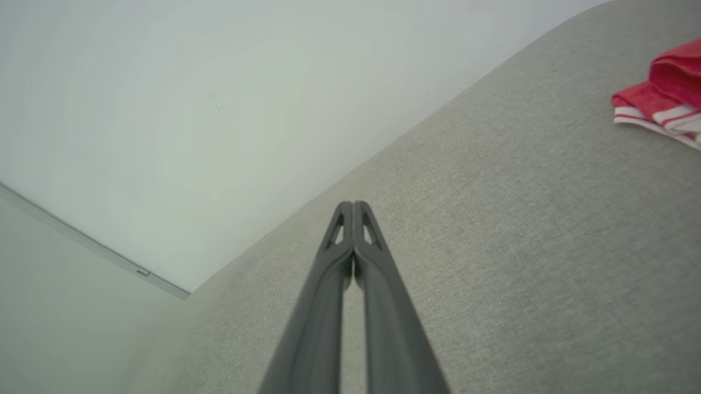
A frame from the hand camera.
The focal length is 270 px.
sensor-to-point [110, 265] distance ... 0.851 m.
Distance (point [332, 32], point [574, 348]) ... 0.590 m.
measured depth of point [125, 168] ... 0.717 m.
